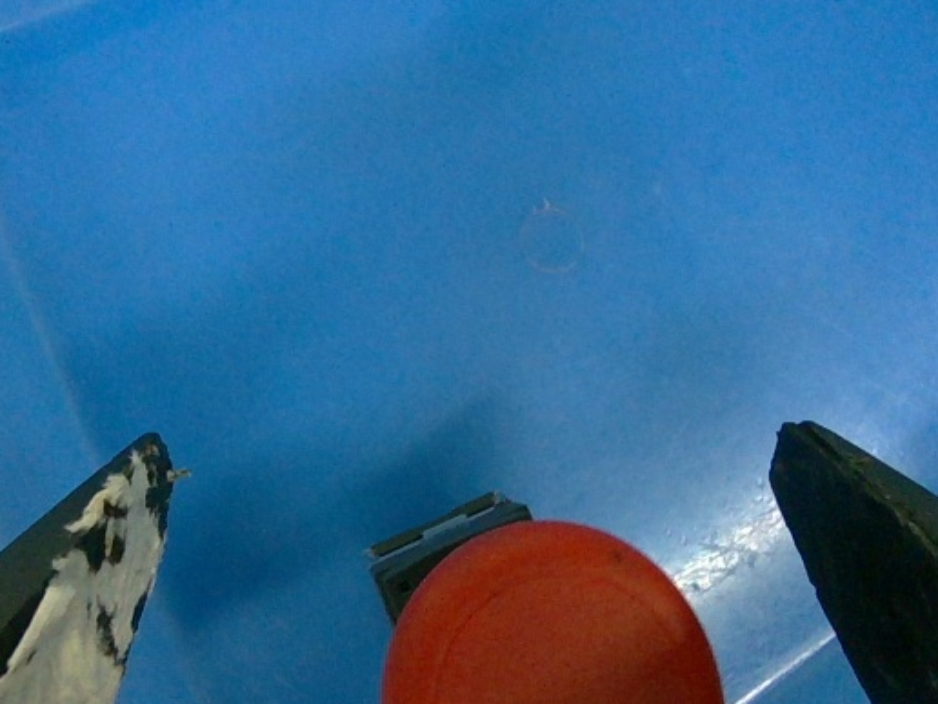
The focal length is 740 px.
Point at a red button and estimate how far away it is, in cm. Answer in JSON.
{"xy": [542, 613], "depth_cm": 7.7}
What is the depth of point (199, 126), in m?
0.168
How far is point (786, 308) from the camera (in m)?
0.173
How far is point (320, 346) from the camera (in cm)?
15.6
